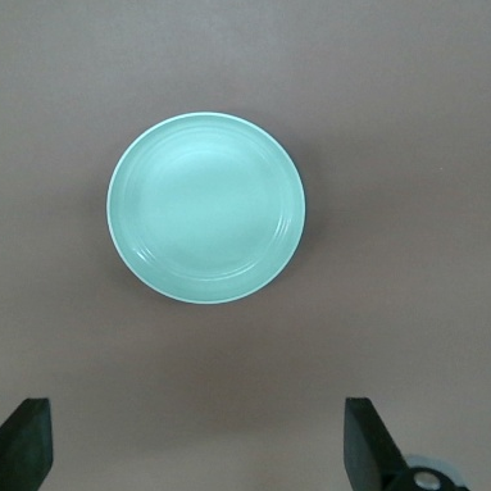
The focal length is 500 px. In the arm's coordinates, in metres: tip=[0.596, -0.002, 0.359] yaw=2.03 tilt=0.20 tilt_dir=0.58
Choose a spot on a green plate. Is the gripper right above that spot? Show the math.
Green plate: pixel (205, 195)
Spot straight below the gripper: (211, 180)
Offset right in the picture ≈ -0.006 m
Offset up in the picture ≈ -0.015 m
Picture right, in the arm's axes = (cos(yaw), sin(yaw)) = (cos(2.03), sin(2.03)) = (-0.443, 0.896)
Picture up, in the arm's axes = (-sin(yaw), cos(yaw)) = (-0.896, -0.443)
Move = offset right × picture right + offset up × picture up = -0.006 × (-0.443, 0.896) + (-0.015) × (-0.896, -0.443) = (0.016, 0.001) m
New position = tip + move = (0.596, -0.002) + (0.016, 0.001) = (0.612, -0.001) m
Length of the move = √(0.016² + 0.001²) = 0.016 m
Lined up (within 0.02 m)? 0.016 < 0.02, so yes
